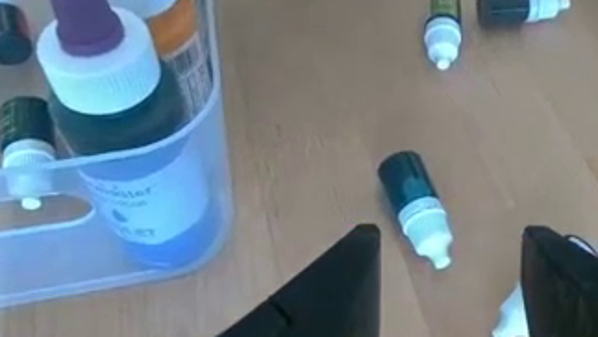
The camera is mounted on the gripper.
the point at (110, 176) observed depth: 6.9 in.
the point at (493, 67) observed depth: 11.4 in.
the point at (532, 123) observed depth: 10.4 in.
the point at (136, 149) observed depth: 6.6 in.
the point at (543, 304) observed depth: 3.5 in.
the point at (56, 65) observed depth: 6.2 in.
